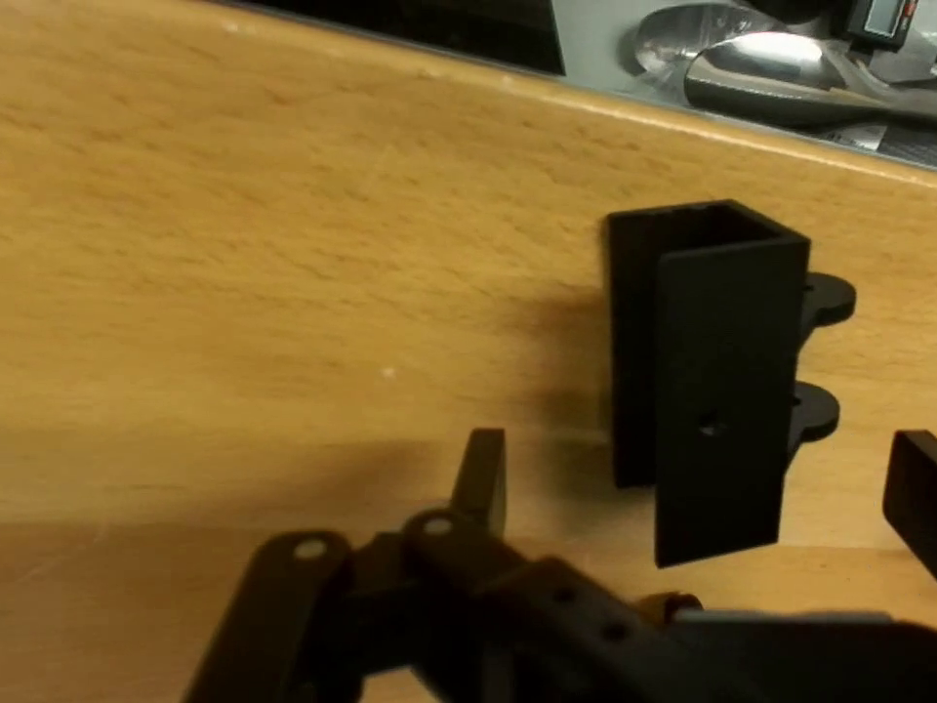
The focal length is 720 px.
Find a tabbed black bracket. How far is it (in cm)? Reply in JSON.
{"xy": [719, 301], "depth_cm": 13.9}
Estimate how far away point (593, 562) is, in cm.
20.6
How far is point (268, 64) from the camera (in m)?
0.133
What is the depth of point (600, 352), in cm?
17.7
